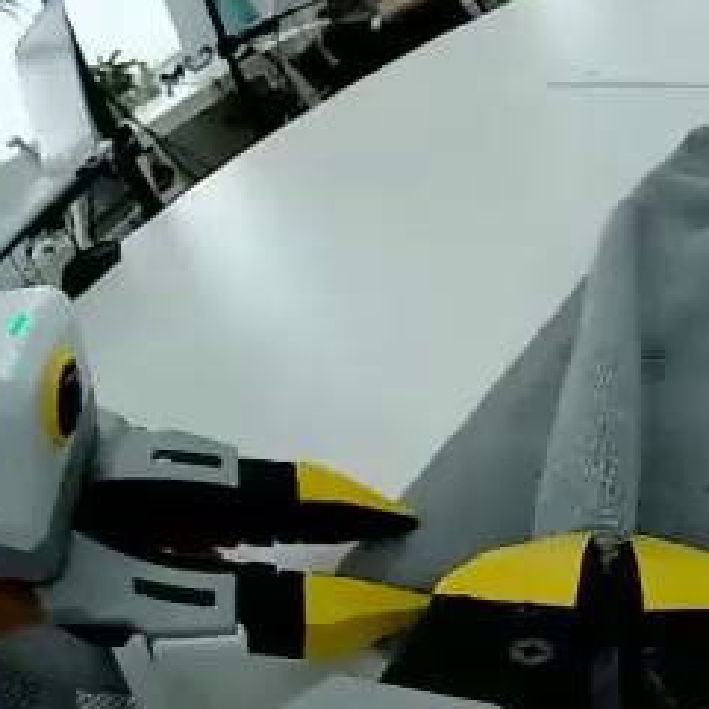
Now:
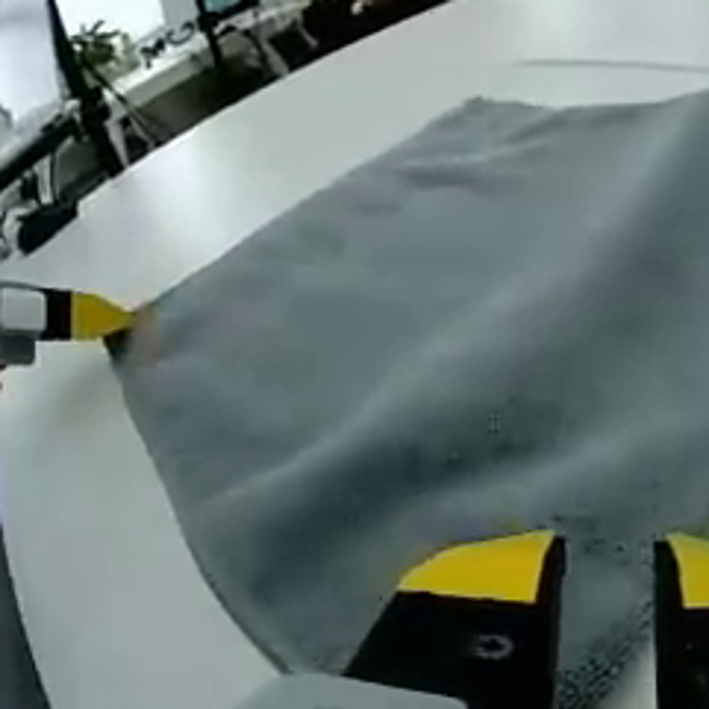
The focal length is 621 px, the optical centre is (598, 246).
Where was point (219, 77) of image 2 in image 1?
[242, 101]
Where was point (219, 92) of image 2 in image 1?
[244, 116]
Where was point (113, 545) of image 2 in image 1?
hidden
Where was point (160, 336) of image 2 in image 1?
moved
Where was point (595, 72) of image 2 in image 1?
[639, 91]
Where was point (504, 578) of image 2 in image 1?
on the gripper
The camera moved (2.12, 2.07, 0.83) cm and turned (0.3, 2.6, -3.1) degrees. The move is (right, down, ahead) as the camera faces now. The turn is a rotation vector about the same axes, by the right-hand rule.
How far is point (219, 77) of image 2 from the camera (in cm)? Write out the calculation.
Match in image 1: (242, 101)
Lens distortion: too large to triangulate
Depth ≈ 172.0 cm
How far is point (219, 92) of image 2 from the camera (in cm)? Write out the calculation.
Match in image 1: (244, 116)
Lens distortion: too large to triangulate
Depth ≈ 174.2 cm
